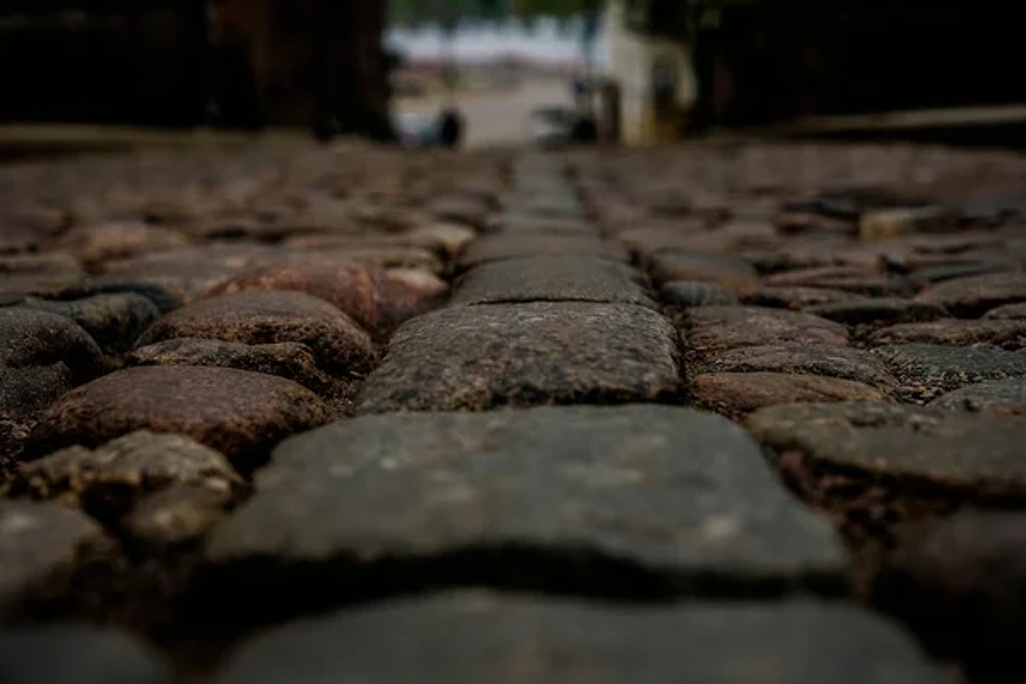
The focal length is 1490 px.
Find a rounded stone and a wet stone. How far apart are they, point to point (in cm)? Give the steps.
Rounded stone: at (183, 411), depth ≈ 70.2 cm
Wet stone: at (537, 503), depth ≈ 59.0 cm
Gap across the image ≈ 16.8 cm
Depth gap = 70.2 − 59.0 = 11.2 cm
Distance = √(gap across the image² + depth gap²) = √(16.8² + 11.2²) = 20.2 cm
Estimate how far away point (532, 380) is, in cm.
74.7
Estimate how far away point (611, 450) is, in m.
0.644
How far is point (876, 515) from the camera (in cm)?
61.7
